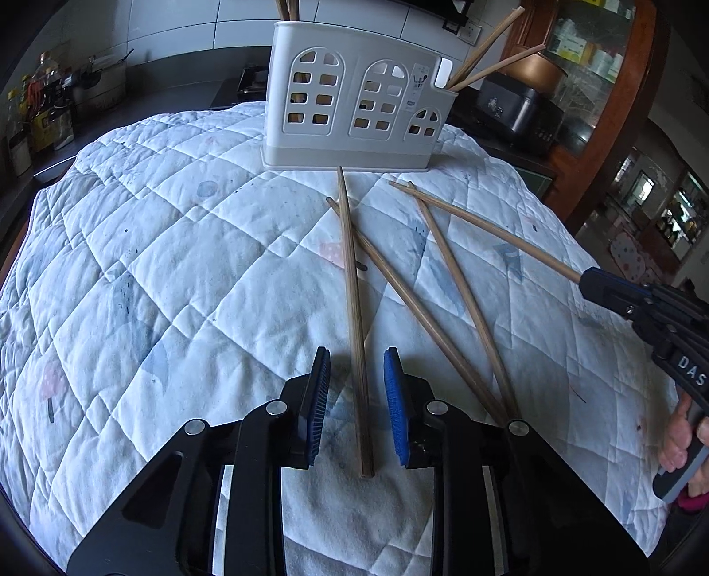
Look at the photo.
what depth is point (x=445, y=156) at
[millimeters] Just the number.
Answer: 357
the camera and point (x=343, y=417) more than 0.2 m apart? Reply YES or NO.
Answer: NO
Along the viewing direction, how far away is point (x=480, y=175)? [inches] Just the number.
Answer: 13.6
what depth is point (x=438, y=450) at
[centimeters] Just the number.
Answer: 6.2
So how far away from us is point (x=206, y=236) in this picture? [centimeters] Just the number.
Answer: 16.3
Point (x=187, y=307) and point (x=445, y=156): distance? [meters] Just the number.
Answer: 0.378
